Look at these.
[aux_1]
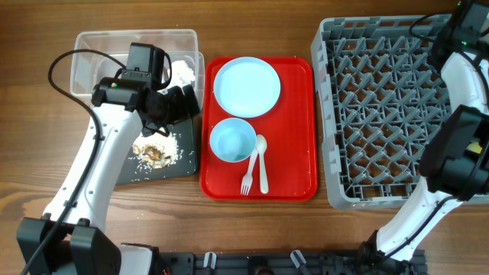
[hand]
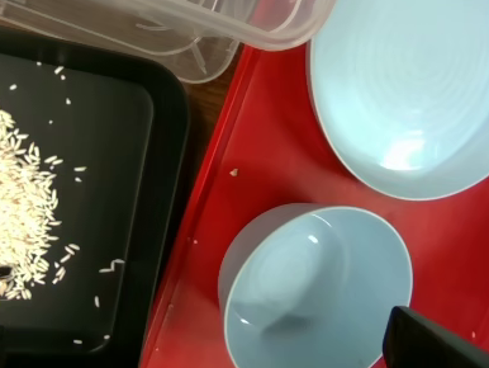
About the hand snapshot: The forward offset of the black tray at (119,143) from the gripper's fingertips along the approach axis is 141 mm.
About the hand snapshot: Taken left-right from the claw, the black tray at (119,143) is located 40 mm left.
